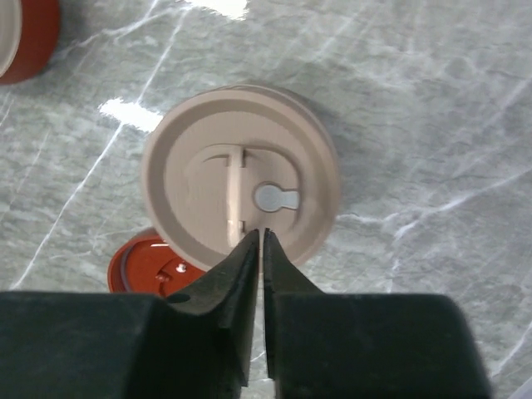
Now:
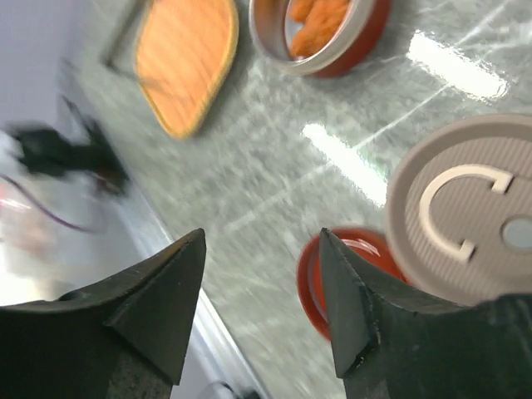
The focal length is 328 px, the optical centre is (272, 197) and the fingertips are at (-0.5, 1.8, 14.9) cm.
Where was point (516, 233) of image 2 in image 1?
[266, 198]
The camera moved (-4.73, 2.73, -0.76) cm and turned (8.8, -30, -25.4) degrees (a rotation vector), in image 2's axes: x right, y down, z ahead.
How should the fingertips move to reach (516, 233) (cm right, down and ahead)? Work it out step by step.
Match in image 1: (266, 198)
Lens distortion: small
With the camera's turn undone = (266, 198) rotated by (-8.8, 30, 25.4) degrees = (436, 291)
Disparity in x = 436 - 516 = -80 px
Pixels from centre = 436 - 272 = 164 px
Depth = (focal length × move right - pixels from centre × move ahead) / disparity = (328 × (-4.73) - 164 × (-0.76)) / (-80) = (-1551.44 - (-124.64)) / (-80) = -1426.8 / (-80) = 17.8 cm
Right of the camera ≈ 13.5 cm
Down from the camera ≈ 2.0 cm
From the fingertips = (right, down, depth) - fingertips = (13.5, 2.0, 17.8) - (-0.5, 1.8, 14.9) = (14.0, 0.2, 2.9) cm
Is that point where the fingertips would close? no
